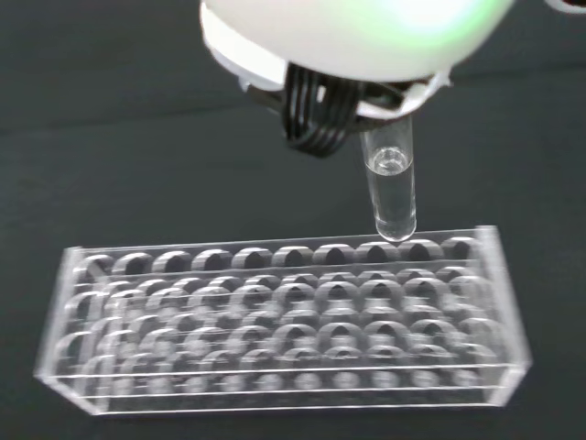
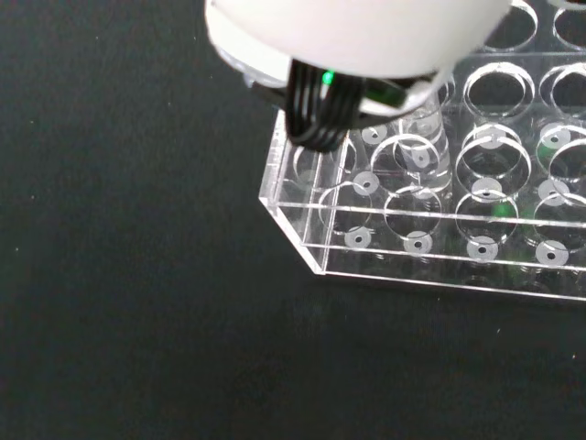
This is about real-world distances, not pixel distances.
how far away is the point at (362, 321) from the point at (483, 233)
~2.3 in
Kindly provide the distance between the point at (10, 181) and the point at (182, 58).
~4.3 in
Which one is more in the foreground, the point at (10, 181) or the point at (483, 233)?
The point at (483, 233)
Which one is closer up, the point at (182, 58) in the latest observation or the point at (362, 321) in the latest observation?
The point at (362, 321) in the latest observation
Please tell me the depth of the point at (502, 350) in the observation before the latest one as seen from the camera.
~12.8 in
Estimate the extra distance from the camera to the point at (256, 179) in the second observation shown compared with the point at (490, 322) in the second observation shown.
~1.9 in
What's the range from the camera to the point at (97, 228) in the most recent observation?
~10.5 in
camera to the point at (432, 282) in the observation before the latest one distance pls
~15.0 in
